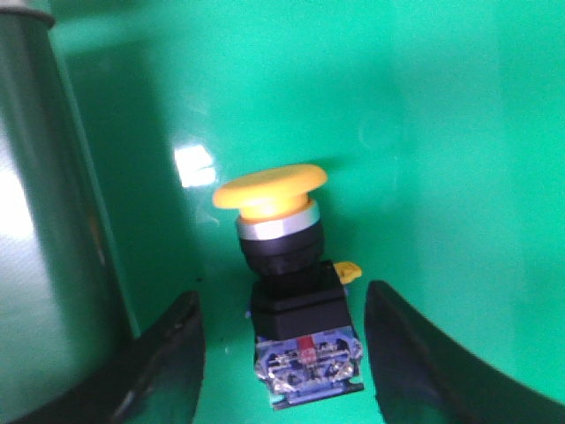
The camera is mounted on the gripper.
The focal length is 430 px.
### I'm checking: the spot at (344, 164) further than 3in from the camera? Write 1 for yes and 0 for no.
1

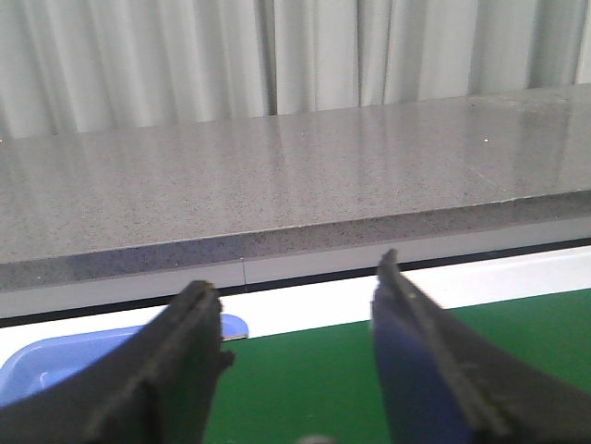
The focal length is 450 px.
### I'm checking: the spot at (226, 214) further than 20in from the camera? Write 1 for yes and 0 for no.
1

